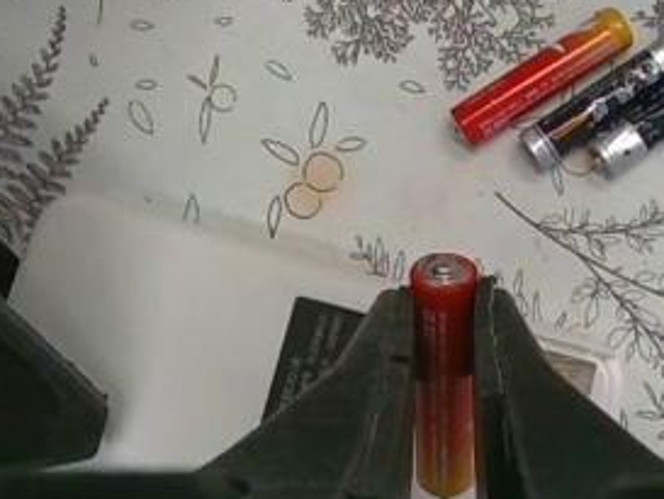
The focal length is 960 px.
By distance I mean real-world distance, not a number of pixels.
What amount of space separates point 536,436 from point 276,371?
0.377ft

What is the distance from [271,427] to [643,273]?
0.417 ft

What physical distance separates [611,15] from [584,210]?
0.140 ft

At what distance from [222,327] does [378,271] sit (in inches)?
1.43

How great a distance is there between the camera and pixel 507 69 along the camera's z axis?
0.214 meters

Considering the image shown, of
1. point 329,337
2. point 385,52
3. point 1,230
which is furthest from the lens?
point 1,230

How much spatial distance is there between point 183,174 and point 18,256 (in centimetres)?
4.1

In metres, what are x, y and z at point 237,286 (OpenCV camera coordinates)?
(-0.019, 0.007, 0.205)

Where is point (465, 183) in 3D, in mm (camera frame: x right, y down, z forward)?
(30, -15, 213)

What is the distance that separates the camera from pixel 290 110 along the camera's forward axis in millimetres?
226

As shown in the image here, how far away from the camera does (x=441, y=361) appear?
0.474ft

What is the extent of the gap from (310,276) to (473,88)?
5.7 centimetres

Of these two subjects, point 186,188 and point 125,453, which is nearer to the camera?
point 125,453

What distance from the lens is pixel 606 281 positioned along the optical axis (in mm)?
201

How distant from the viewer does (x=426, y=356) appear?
0.145 metres

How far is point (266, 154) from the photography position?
0.226 metres

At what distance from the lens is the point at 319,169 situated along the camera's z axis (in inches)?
8.76

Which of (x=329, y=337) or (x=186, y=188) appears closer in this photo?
(x=329, y=337)

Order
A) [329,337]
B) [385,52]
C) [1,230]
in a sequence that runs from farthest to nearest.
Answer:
[1,230], [385,52], [329,337]

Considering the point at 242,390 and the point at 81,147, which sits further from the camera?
the point at 81,147

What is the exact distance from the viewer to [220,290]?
20.6 centimetres

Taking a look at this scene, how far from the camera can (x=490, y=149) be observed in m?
0.212

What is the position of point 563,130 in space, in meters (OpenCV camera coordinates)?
(0.049, -0.025, 0.199)
